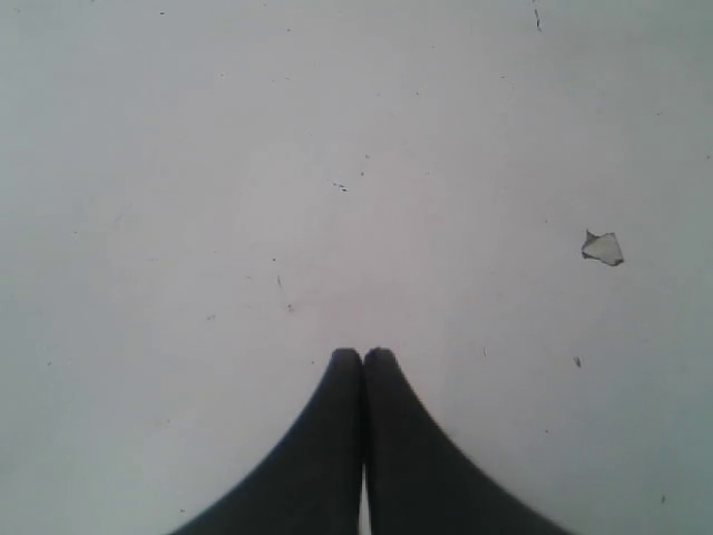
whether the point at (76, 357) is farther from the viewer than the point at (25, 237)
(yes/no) No
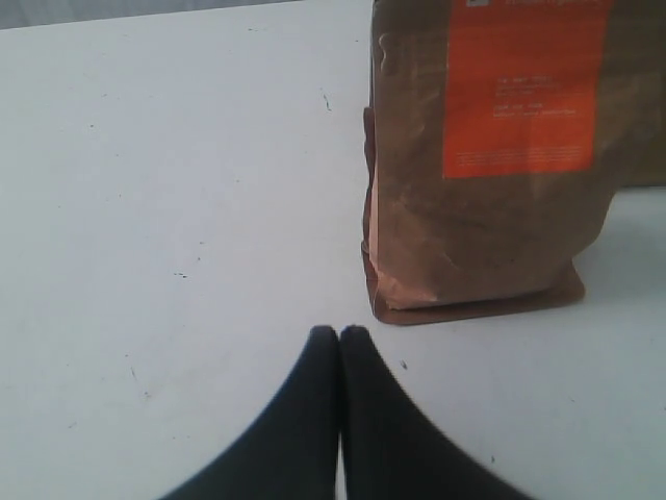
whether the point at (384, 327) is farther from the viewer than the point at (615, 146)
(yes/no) Yes
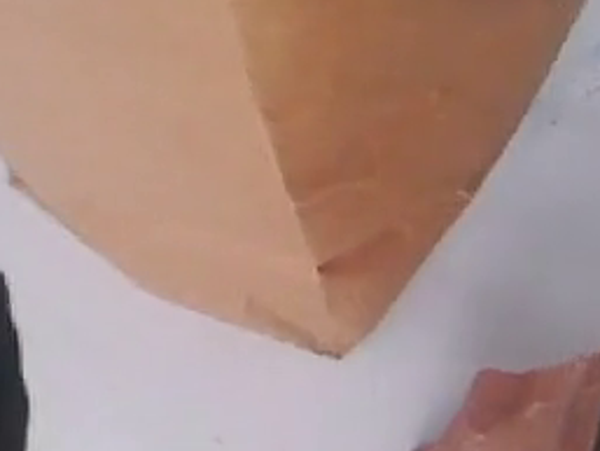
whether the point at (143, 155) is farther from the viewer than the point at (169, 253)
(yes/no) No
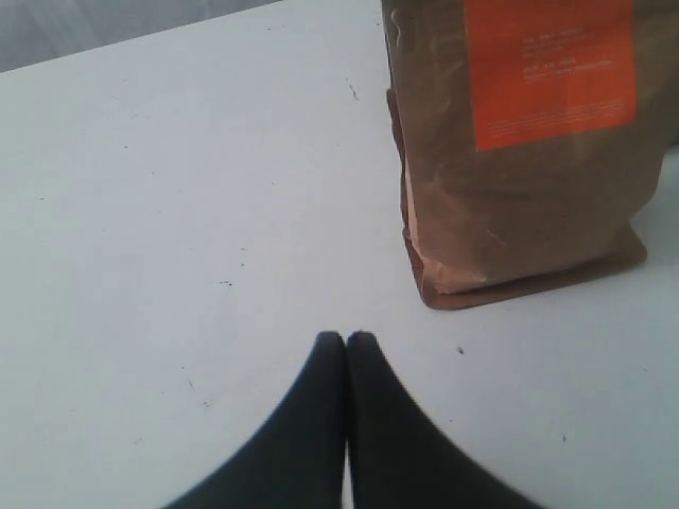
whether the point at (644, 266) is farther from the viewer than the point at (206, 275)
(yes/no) No
